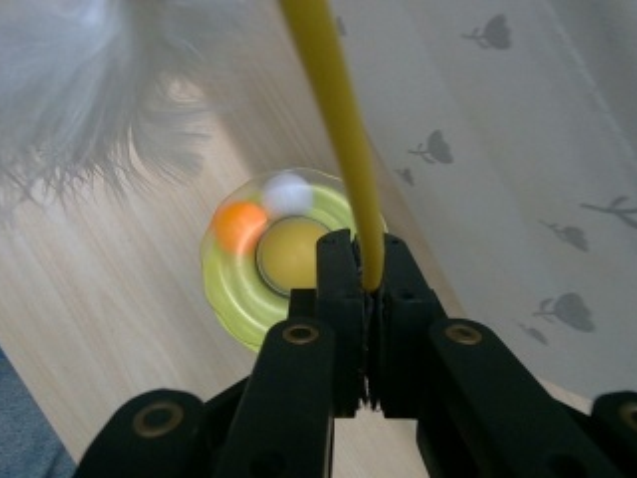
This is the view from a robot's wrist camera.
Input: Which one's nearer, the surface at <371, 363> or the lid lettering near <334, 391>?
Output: not found
Input: Point to the fluffy white feather.
Output: <48, 90>
